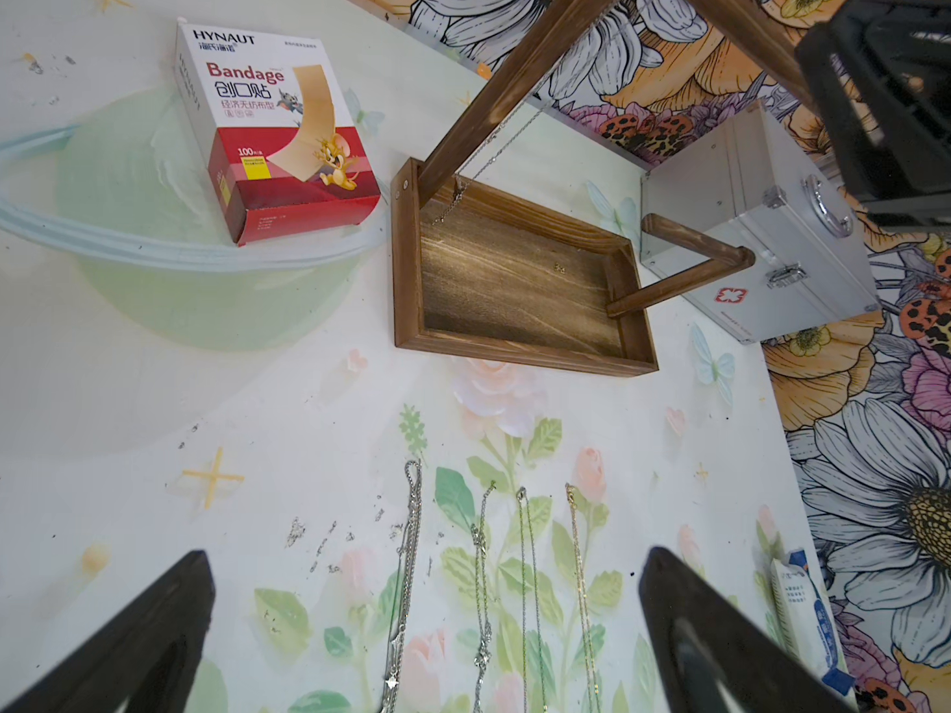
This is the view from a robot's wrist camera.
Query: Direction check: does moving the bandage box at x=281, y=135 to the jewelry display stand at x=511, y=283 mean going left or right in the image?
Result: right
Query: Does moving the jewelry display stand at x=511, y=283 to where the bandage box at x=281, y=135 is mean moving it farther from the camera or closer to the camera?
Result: closer
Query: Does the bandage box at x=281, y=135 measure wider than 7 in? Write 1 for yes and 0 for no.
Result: 0
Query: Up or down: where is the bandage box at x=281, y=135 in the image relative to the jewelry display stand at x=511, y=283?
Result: up
